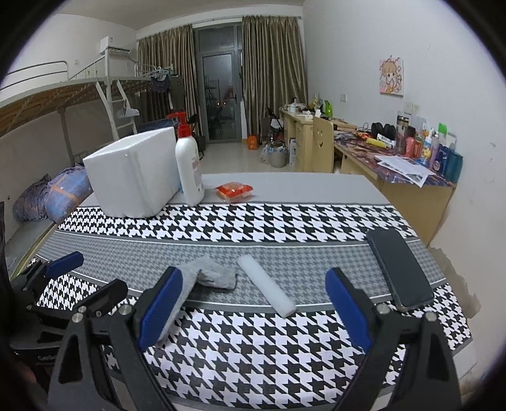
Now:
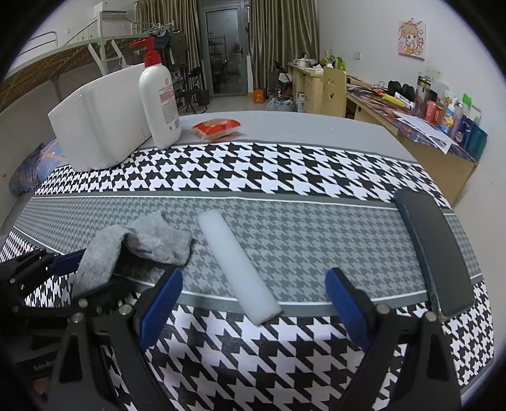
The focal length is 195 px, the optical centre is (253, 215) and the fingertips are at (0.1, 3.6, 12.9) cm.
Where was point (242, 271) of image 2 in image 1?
[272, 289]
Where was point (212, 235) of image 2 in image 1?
[249, 270]
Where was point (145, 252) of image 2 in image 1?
[209, 281]
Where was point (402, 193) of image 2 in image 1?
[372, 233]
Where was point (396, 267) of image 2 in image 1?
[366, 281]
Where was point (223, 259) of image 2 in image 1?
[258, 283]
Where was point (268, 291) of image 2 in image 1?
[288, 298]
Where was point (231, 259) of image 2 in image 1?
[264, 283]
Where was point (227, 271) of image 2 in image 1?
[262, 290]
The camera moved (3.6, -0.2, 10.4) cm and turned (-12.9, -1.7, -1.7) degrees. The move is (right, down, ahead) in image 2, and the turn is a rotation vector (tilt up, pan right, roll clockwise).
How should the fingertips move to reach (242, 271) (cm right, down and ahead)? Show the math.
Same point in image 1: (272, 289)
Lens distortion: small
Corrected for the turn = (272, 289) rotated by (12.9, 1.7, 1.7) degrees = (275, 243)
Disparity in x = 275 - 242 = 33 px
Pixels from centre = 275 - 253 = 22 px
Depth = (focal length · move right - pixels from centre · move ahead) / disparity = (195 · 3.6 - 22 · 10.4) / 33 = (702 - 228.8) / 33 = 473.2 / 33 = 14.3 cm
Right of the camera ≈ -0.8 cm
Down from the camera ≈ 4.3 cm
From the fingertips = (right, down, depth) - fingertips = (-0.8, 4.3, 14.3) - (0.1, 3.6, 12.9) = (-0.9, 0.7, 1.4) cm
Is that point where the fingertips would close? maybe
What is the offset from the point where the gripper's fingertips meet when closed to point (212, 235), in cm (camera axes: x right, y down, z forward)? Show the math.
Same point in image 1: (249, 270)
Lens distortion: small
Corrected for the turn = (249, 270) rotated by (12.9, 1.7, 1.7) degrees = (254, 225)
Disparity in x = 254 - 212 = 42 px
Pixels from centre = 254 - 253 = 1 px
Depth = (focal length · move right - pixels from centre · move ahead) / disparity = (195 · 3.6 - 1 · 10.4) / 42 = (702 - 10.4) / 42 = 691.6 / 42 = 16.5 cm
Right of the camera = (x - centre x) · depth / focal length = (212 - 253) · 16.5 / 195 = -3.5 cm
Down from the camera = (y - centre y) · depth / focal length = (235 - 215) · 16.5 / 195 = 1.7 cm
From the fingertips = (right, down, depth) - fingertips = (-3.5, 1.7, 16.5) - (0.1, 3.6, 12.9) = (-3.6, -1.9, 3.6) cm
Is that point where the fingertips would close? no
